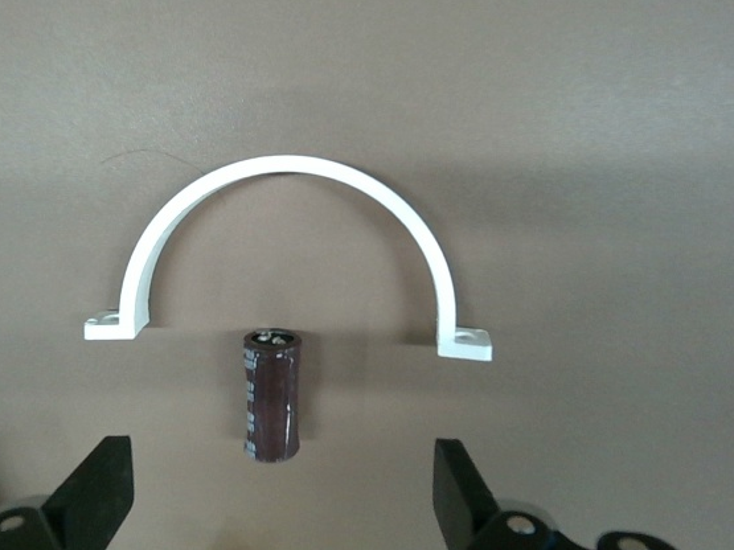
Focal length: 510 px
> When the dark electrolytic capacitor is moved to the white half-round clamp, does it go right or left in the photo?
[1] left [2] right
1
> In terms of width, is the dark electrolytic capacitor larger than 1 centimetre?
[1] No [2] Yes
2
